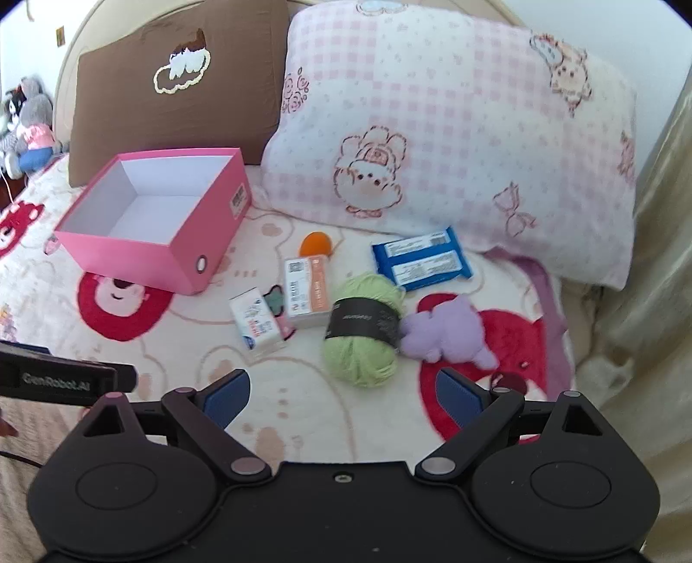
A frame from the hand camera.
At what distance from the camera does the surface at column 569, row 270 appear, in mm? Tell me briefly.
Answer: Depth: 422mm.
Give me the direct distance from the surface at column 569, row 270 to the surface at column 349, row 71. Measure in mm. Tell me briefly.
Answer: Around 455mm.
Please estimate how far the surface at column 524, row 209 lies from the surface at column 358, row 419. Measure in mm. Tell me briefly.
Answer: roughly 358mm
Which sits closer to the camera, the surface at column 108, row 156 or the surface at column 287, row 84, in this frame? Tell me briefly.
Answer: The surface at column 287, row 84 is closer.
what depth is the surface at column 437, row 265 at
Measure in mm. Tell me briefly.
Answer: Its depth is about 412mm.
